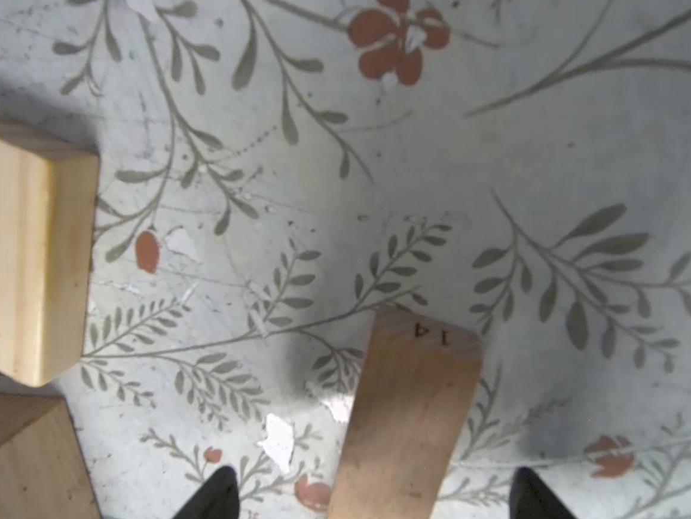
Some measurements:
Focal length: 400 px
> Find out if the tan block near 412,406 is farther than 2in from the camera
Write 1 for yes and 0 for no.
1
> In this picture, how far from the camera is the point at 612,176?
Around 78mm.
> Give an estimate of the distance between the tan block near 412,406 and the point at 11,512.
Around 115mm.
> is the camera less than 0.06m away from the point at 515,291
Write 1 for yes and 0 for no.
0
